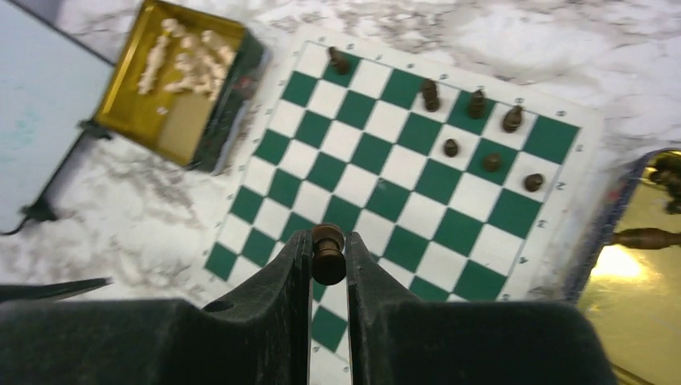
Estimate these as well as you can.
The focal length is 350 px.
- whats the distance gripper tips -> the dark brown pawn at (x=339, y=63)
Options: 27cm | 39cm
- 27cm
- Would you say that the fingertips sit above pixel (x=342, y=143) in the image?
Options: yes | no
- no
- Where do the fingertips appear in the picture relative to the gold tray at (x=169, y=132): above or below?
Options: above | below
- below
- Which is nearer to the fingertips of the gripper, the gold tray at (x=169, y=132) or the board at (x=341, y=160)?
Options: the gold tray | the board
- the board
